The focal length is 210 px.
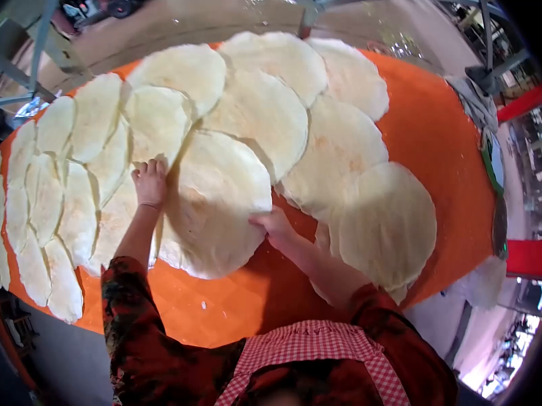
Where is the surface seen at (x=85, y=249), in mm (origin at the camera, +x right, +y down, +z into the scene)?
(-573, 146, 441)

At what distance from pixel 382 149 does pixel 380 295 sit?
0.450m

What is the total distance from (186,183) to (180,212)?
0.077m

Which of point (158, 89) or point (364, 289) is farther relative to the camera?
point (158, 89)

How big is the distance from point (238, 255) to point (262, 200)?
14.5 centimetres

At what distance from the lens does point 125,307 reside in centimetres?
22.1

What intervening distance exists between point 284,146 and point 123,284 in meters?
0.478

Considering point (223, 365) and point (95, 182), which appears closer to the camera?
point (223, 365)

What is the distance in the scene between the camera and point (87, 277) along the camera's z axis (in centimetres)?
44.2

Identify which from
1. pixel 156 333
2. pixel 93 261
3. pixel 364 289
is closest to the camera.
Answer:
pixel 156 333

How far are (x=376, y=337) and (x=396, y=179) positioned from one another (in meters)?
0.498

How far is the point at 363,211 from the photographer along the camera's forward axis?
0.545 meters

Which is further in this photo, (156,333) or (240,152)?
(240,152)

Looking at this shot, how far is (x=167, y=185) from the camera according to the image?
0.473m

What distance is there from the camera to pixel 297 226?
0.533 meters

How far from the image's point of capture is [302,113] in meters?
0.542

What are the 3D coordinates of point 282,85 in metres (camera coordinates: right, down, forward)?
(0.041, -0.350, 0.552)

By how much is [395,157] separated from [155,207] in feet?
2.365

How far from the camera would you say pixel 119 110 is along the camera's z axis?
47.9cm

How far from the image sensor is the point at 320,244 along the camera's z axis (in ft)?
1.749

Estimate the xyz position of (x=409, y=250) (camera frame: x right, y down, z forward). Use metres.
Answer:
(0.458, 0.153, 0.560)

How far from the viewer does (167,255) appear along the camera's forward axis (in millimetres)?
484

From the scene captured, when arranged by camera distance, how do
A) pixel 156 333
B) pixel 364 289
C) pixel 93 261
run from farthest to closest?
pixel 93 261 → pixel 364 289 → pixel 156 333
